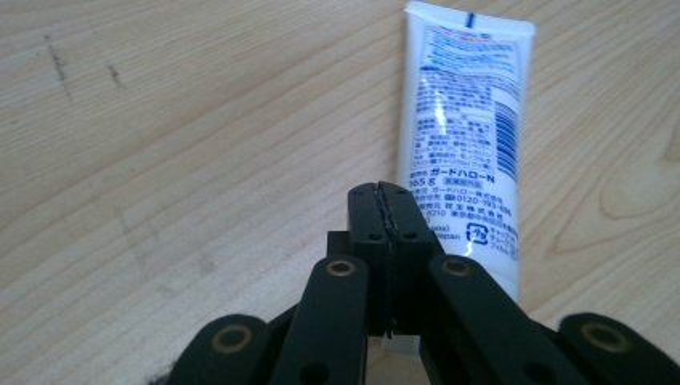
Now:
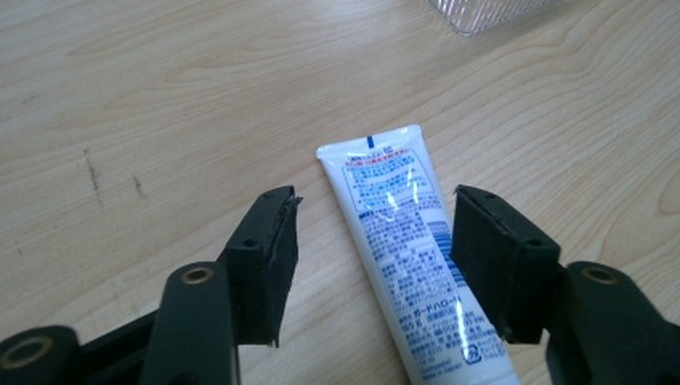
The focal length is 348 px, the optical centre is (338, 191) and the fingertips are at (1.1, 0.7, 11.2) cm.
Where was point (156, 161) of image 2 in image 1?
[135, 47]
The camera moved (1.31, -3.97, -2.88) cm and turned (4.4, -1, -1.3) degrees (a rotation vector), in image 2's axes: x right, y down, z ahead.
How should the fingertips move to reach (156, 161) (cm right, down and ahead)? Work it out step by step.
Same point in image 1: (135, 47)
Lens distortion: small
Without the rotation = (135, 47) rotated by (-4.4, 1, 1.3) degrees = (152, 74)
Disparity in y = 74 - 161 = -87 px
Pixels from centre = 74 - 191 = -117 px
Depth = (focal length * move down - pixels from centre * move ahead) / disparity = (348 * (-3.97) - (-117) * (-2.88)) / (-87) = (-1381.56 - 336.96) / (-87) = -1718.52 / (-87) = 19.8 cm
Right of the camera = (x - centre x) * depth / focal length = (156 - 338) * 19.8 / 348 = -10.4 cm
Down from the camera = (y - centre y) * depth / focal length = (161 - 191) * 19.8 / 348 = -1.7 cm
From the fingertips = (right, down, depth) - fingertips = (-10.4, -1.7, 19.8) - (1.1, 0.7, 11.2) = (-11.5, -2.4, 8.6) cm
Is that point where the fingertips would close? no
